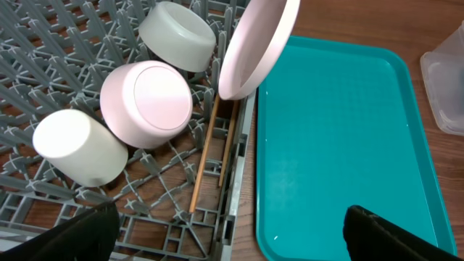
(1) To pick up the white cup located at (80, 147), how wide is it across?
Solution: 64 millimeters
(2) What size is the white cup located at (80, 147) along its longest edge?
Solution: 104 millimeters
